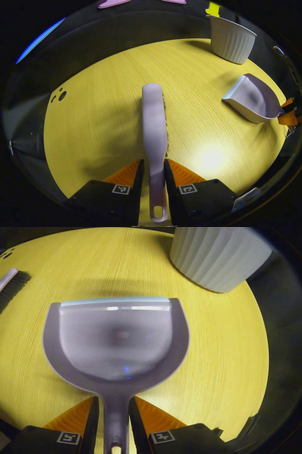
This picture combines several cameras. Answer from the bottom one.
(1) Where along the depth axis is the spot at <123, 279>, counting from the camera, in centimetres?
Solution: ~21.4 centimetres.
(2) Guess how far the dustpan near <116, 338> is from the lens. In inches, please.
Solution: ~6.4 inches.
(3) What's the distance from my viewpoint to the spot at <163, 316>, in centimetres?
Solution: ~18.0 centimetres.
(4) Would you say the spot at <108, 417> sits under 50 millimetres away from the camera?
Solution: Nope.
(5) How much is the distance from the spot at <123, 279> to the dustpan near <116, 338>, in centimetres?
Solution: ~13.1 centimetres.
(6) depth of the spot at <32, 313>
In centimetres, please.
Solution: ~16.0 centimetres.
